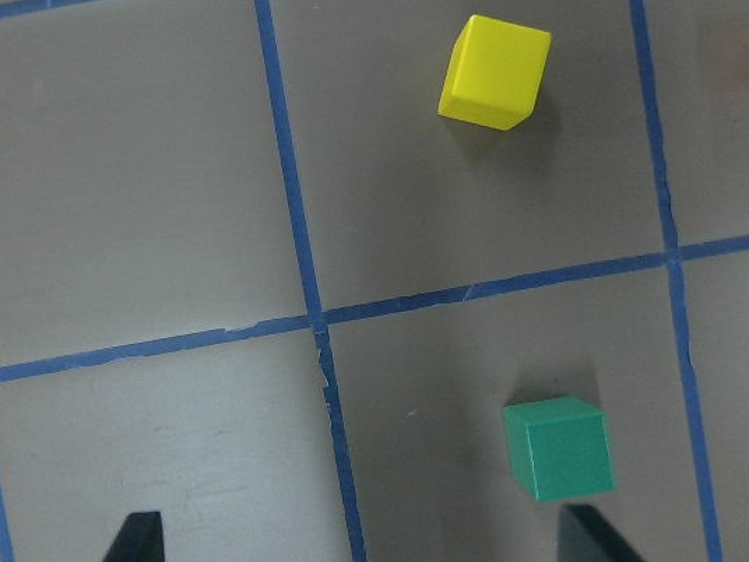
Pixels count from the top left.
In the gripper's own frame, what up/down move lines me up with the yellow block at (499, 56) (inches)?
Up 6.6 inches.
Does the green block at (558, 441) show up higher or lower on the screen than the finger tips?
Higher.
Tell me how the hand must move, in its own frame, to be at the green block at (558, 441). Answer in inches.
Right 5.3 inches, down 2.2 inches, forward 8.7 inches.
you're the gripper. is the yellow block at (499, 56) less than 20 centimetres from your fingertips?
No.
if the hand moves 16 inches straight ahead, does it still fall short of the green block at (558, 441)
No.
